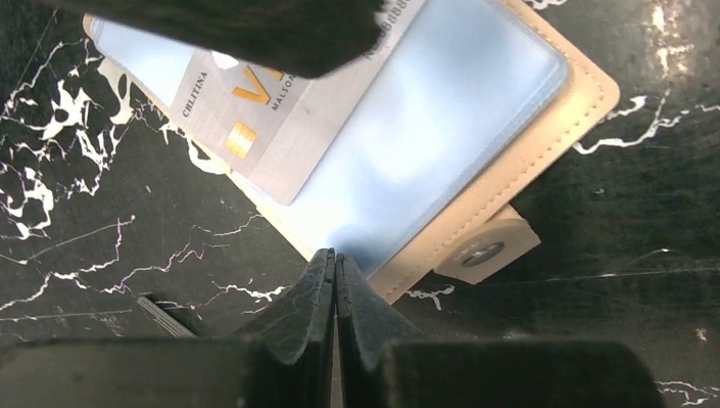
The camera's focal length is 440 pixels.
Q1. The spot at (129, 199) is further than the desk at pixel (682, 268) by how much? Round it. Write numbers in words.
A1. seven centimetres

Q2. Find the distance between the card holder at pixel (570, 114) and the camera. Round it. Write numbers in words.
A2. twelve centimetres

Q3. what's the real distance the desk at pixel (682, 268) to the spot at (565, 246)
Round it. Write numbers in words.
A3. three centimetres

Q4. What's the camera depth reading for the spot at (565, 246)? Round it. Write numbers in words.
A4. thirteen centimetres

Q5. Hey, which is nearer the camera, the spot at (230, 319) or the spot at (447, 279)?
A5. the spot at (447, 279)

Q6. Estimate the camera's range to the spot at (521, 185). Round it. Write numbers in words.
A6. twelve centimetres

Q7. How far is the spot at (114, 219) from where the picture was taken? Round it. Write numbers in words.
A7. twenty centimetres

